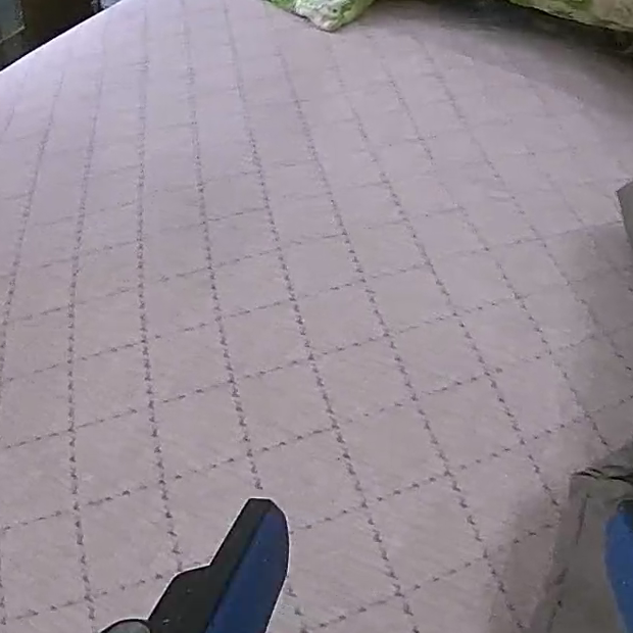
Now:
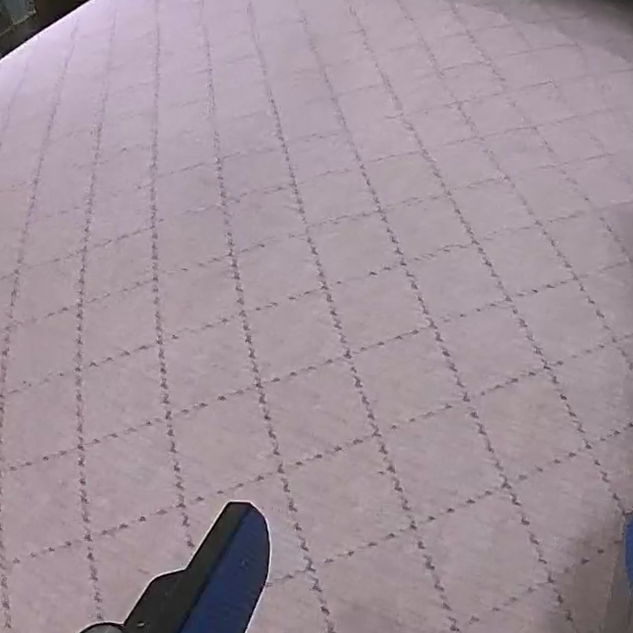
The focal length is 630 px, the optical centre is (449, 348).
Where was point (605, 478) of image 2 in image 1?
[537, 470]
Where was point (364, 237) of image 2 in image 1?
[330, 256]
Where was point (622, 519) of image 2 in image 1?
[552, 507]
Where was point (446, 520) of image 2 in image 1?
[394, 500]
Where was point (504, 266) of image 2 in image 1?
[454, 285]
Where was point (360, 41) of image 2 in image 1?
[333, 76]
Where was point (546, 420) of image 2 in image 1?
[485, 418]
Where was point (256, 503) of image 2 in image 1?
[227, 482]
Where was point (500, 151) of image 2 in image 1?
[456, 183]
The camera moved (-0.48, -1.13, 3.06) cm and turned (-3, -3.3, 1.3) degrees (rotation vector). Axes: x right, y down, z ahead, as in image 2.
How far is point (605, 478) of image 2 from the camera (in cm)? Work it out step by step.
In image 1: (537, 470)
Lens distortion: too large to triangulate
Depth ≈ 21.3 cm
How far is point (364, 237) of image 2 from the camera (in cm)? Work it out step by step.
In image 1: (330, 256)
Lens distortion: small
Without the rotation = (330, 256) rotated by (3, 3.3, -1.3) degrees = (364, 225)
Parallax in y = 225 - 237 = -12 px
Pixels from centre = 225 - 348 = -123 px
Depth = (focal length × move down - pixels from centre × move ahead) / parallax = (630 × (-1.13) - (-123) × 3.06) / (-12) = (-711.9 - (-376.38)) / (-12) = -335.52 / (-12) = 28.0 cm
